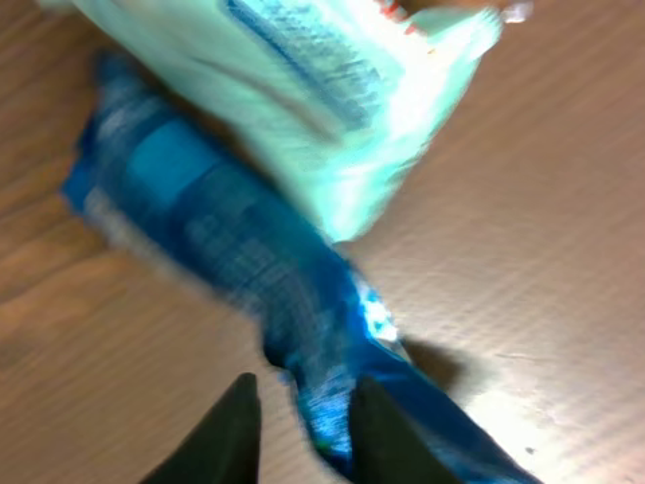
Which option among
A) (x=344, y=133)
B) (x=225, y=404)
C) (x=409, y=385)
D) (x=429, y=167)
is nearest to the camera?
(x=225, y=404)

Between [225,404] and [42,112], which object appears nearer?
[225,404]

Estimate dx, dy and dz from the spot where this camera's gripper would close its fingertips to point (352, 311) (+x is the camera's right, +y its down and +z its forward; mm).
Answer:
(14, -15, 28)

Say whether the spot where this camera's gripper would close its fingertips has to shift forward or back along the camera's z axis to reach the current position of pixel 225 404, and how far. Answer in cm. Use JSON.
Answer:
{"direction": "back", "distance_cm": 1.8}

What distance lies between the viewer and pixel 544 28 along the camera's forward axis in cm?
15.4

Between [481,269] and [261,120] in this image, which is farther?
[481,269]

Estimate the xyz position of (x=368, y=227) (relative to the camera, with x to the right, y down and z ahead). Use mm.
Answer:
(17, -5, 160)

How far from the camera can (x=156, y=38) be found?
11.3 cm

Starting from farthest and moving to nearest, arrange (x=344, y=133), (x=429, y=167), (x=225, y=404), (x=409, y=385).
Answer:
1. (x=429, y=167)
2. (x=409, y=385)
3. (x=344, y=133)
4. (x=225, y=404)

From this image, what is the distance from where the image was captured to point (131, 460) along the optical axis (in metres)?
0.165

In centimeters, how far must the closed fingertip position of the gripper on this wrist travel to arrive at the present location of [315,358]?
1.7

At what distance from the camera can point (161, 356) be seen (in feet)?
0.528

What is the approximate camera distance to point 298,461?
0.170 m

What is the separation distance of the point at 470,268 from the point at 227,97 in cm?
10.5

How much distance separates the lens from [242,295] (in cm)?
11.2

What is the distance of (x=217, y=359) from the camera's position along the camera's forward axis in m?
0.162

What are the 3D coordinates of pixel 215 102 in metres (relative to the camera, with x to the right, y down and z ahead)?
(-0.029, -0.038, 0.118)

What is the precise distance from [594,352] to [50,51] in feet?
0.746

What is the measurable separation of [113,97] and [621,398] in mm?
210

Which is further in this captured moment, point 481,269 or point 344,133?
point 481,269

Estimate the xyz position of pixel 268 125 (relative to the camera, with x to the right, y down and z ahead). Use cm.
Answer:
(-1.5, -3.1, 11.7)

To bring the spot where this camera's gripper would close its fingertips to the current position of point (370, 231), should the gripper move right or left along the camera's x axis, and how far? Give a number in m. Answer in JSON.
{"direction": "right", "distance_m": 0.023}

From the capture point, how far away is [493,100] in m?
0.157

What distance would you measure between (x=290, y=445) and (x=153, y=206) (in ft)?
0.362

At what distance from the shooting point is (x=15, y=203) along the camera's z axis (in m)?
0.150

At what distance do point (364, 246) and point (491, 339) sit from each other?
2.39 inches
